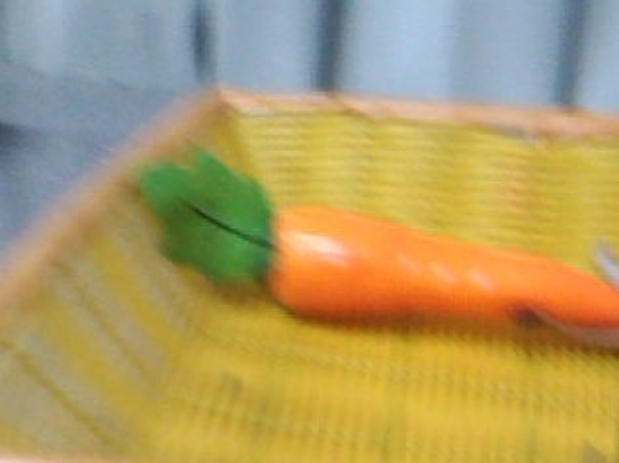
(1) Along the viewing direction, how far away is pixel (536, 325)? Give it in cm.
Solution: Looks like 36.8 cm.
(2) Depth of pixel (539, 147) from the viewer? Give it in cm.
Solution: Roughly 42.0 cm.
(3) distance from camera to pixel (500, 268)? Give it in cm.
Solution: That's 35.1 cm.
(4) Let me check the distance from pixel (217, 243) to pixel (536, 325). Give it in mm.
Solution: 128 mm or so.
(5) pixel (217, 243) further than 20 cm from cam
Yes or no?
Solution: yes
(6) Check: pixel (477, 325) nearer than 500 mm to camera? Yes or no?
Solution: yes
